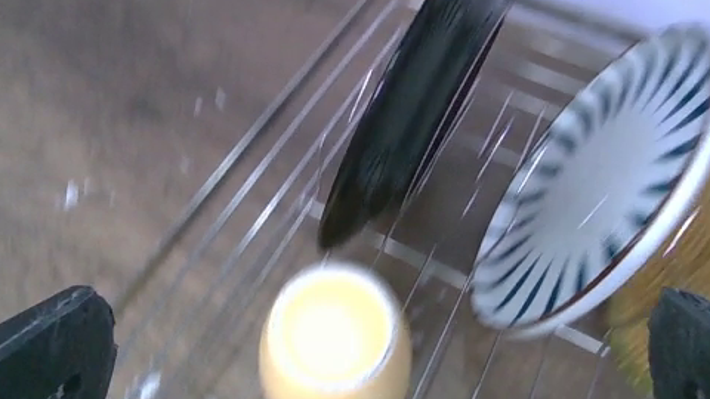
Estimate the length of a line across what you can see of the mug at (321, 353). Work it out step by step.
True span: about 7.6 cm
Edges: (263, 323), (405, 398)
Apparent span = sqrt((405 - 263)^2 + (398 - 323)^2) = 161 px
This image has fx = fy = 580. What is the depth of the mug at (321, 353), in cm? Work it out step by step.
Distance from the camera = focal length * true span / apparent span = 580 * 7.6 / 161 = 27.4 cm
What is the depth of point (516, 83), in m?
0.524
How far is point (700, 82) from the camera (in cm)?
28.0
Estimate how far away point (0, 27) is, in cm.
55.4
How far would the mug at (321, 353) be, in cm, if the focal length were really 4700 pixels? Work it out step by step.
Distance from the camera = focal length * true span / apparent span = 4700 * 7.6 / 161 = 221.9 cm
